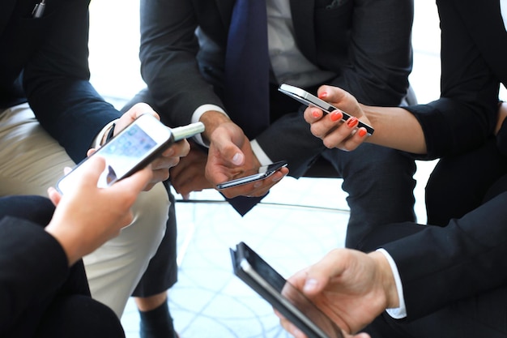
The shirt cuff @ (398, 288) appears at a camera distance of 36.3 in.
